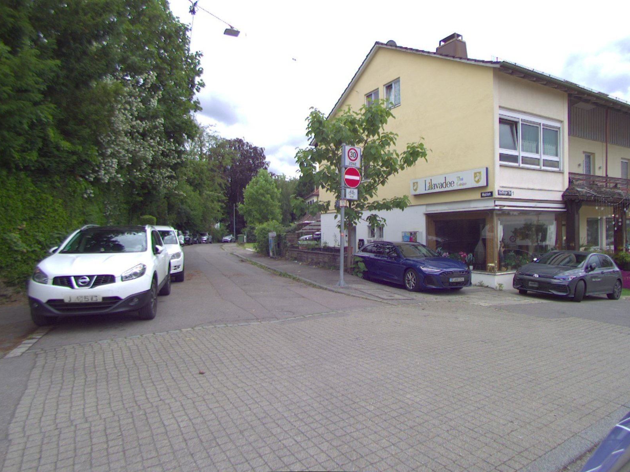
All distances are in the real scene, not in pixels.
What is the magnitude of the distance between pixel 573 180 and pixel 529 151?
2.71 meters

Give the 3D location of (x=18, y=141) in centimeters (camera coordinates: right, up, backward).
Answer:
(-556, 171, -731)

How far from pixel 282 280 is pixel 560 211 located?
1109cm

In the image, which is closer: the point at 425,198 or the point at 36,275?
the point at 36,275

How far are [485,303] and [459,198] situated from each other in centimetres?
562

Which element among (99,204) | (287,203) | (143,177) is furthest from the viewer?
(287,203)

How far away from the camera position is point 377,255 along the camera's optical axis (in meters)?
13.4

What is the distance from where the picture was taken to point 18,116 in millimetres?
6820

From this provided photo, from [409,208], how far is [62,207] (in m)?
12.3

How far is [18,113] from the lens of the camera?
22.4ft

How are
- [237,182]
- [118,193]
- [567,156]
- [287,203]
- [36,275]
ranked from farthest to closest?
1. [237,182]
2. [287,203]
3. [567,156]
4. [118,193]
5. [36,275]

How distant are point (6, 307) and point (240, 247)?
24.6m

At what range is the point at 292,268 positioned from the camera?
1515cm

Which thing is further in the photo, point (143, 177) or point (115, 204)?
point (143, 177)

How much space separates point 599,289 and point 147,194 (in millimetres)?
15540

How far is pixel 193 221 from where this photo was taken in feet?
165

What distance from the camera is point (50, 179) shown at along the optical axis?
896 cm

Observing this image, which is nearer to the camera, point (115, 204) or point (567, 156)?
point (115, 204)

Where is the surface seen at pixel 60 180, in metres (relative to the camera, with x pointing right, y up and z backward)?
(-6.07, 1.28, -9.30)

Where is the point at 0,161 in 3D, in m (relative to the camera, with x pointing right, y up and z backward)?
(-6.38, 1.46, -7.92)

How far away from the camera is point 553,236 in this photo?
15.2 meters

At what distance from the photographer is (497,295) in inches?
452

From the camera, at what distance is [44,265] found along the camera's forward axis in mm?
5883
